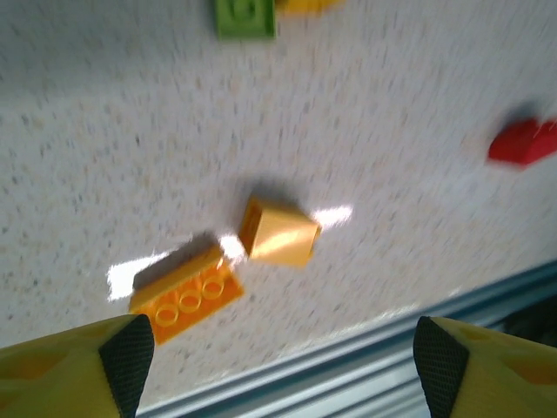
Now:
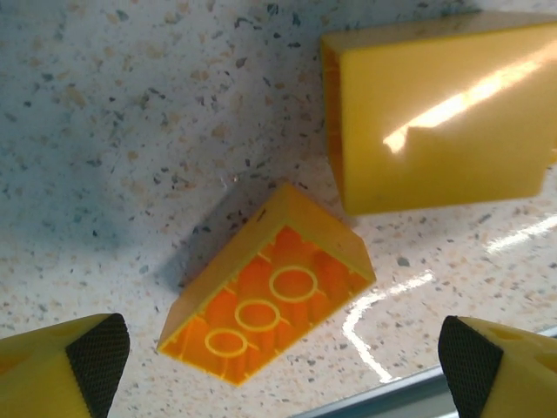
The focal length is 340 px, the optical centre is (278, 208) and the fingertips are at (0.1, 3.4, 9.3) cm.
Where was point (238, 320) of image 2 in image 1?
[181, 302]
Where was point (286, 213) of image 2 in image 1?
[218, 256]
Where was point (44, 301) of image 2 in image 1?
[41, 278]
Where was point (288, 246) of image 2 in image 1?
[215, 271]
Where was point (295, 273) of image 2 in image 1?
[214, 284]
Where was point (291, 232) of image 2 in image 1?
[219, 265]
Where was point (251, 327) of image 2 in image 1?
[184, 308]
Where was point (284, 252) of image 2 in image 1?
[212, 274]
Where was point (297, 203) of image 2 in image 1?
[223, 253]
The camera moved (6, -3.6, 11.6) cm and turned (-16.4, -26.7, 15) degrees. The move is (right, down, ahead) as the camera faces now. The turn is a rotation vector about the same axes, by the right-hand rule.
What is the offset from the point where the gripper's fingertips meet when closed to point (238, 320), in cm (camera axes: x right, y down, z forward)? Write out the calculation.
Match in image 1: (181, 302)
Lens distortion: small
Without the rotation = (181, 302) rotated by (16.4, 26.7, -15) degrees = (356, 201)
Disparity in y = 201 - 320 = -119 px
Pixels from centre = 201 - 208 = -7 px
Depth = (focal length * move down - pixels from centre * move ahead) / disparity = (340 * (-3.6) - (-7) * 11.6) / (-119) = (-1224 - (-81.2)) / (-119) = -1142.8 / (-119) = 9.6 cm
Right of the camera = (x - centre x) * depth / focal length = (238 - 278) * 9.6 / 340 = -1.1 cm
Down from the camera = (y - centre y) * depth / focal length = (320 - 208) * 9.6 / 340 = 3.2 cm
From the fingertips = (right, down, depth) - fingertips = (-1.1, 3.2, 9.6) - (0.1, 3.4, 9.3) = (-1.2, -0.2, 0.3) cm
Between the fingers? yes
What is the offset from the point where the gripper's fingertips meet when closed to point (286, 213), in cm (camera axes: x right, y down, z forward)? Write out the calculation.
Match in image 1: (218, 256)
Lens distortion: small
Without the rotation = (218, 256) rotated by (16.4, 26.7, -15) degrees = (381, 150)
Disparity in x = 381 - 286 = 95 px
Pixels from centre = 381 - 278 = 103 px
Depth = (focal length * move right - pixels from centre * move ahead) / disparity = (340 * 6 - 103 * 11.6) / 95 = (2040 - 1194.8) / 95 = 845.2 / 95 = 8.9 cm
Right of the camera = (x - centre x) * depth / focal length = (286 - 278) * 8.9 / 340 = 0.2 cm
Down from the camera = (y - centre y) * depth / focal length = (213 - 208) * 8.9 / 340 = 0.1 cm
From the fingertips = (right, down, depth) - fingertips = (0.2, 0.1, 8.9) - (0.1, 3.4, 9.3) = (0.1, -3.3, -0.4) cm
Between the fingers? no
